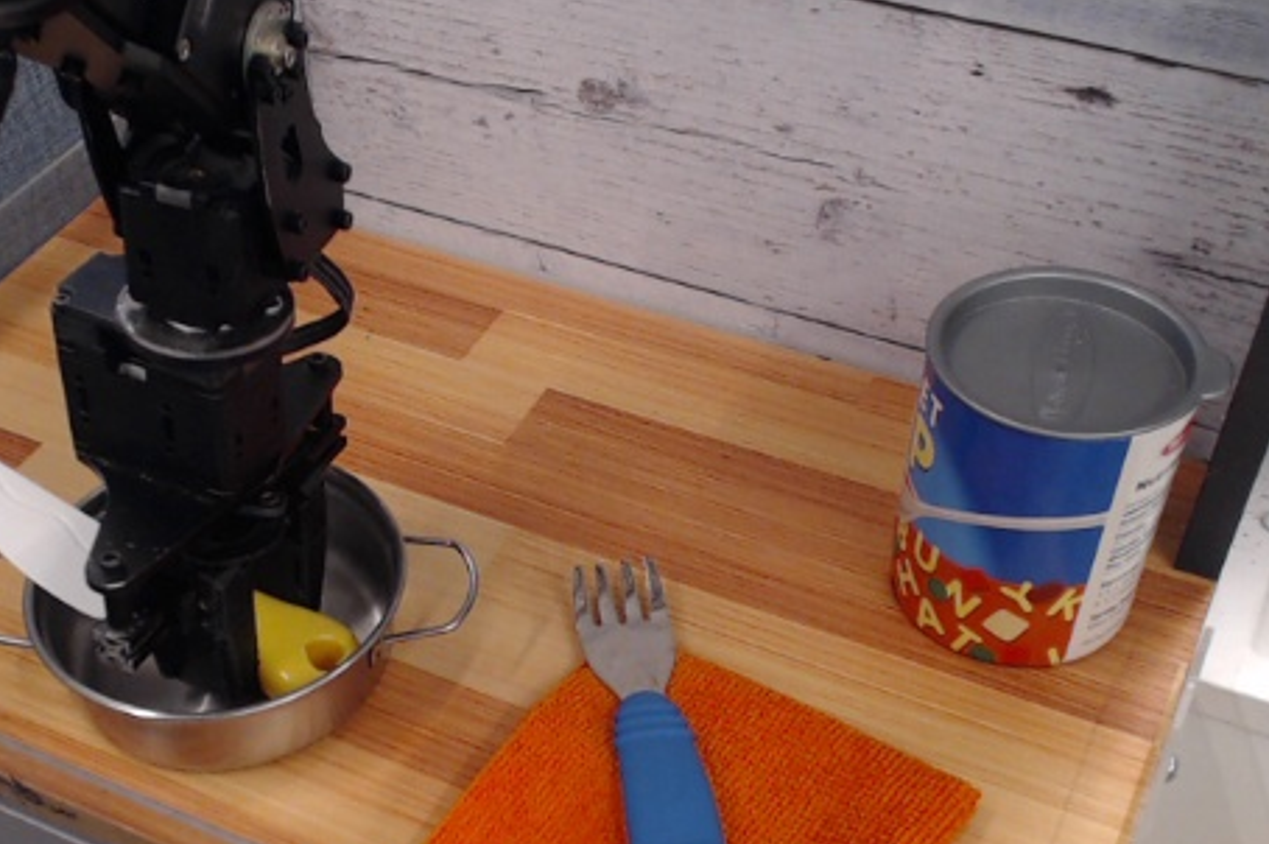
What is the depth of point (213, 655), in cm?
42.5
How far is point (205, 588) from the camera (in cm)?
40.9
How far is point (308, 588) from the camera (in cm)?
45.9
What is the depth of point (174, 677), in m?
0.449
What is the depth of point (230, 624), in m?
0.419
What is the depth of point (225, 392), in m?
0.389
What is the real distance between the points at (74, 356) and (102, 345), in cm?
1.0
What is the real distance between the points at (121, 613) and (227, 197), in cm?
10.1
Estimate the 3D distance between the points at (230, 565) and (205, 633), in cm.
1.9
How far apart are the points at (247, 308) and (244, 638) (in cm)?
9.2
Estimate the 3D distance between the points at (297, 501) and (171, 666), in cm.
5.5
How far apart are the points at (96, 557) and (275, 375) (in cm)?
6.2
